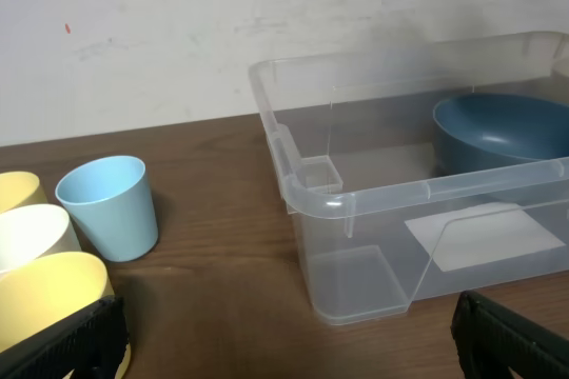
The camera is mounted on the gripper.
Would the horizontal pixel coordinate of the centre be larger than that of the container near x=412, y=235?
no
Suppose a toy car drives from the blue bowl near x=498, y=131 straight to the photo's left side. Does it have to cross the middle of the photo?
yes
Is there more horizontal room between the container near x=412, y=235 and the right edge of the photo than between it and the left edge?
no
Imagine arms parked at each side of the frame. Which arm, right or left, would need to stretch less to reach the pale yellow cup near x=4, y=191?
left
